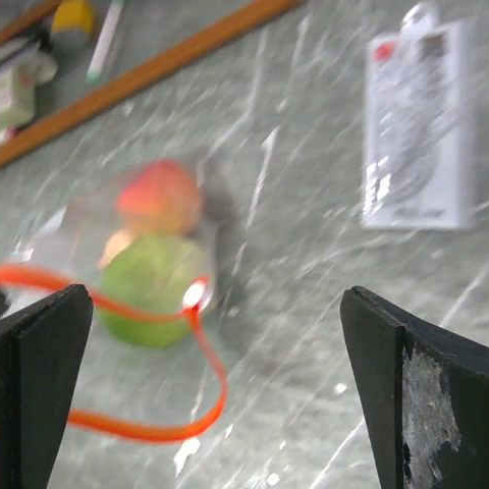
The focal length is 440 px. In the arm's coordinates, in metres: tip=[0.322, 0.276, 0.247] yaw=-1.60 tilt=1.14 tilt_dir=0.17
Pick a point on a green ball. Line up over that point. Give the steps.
Green ball: at (149, 274)
Going straight down, the gripper lands at: (340, 326)
Offset right in the image ~ -0.139 m
Offset up in the image ~ 0.040 m
Image right, in the arm's axes = (cos(yaw), sin(yaw)) = (cos(-1.60), sin(-1.60)) = (-0.029, -1.000)
Image up, in the arm's axes = (-sin(yaw), cos(yaw)) = (1.000, -0.029)
Move = offset right * image right + offset up * image up = -0.139 * (-0.029, -1.000) + 0.040 * (1.000, -0.029) = (0.044, 0.138) m
Goal = tip + move = (0.322, 0.276) + (0.044, 0.138) = (0.366, 0.414) m
Length of the move = sqrt(0.044**2 + 0.138**2) = 0.145 m
Lined up before moving (within 0.02 m)? 0.145 >= 0.02, so no
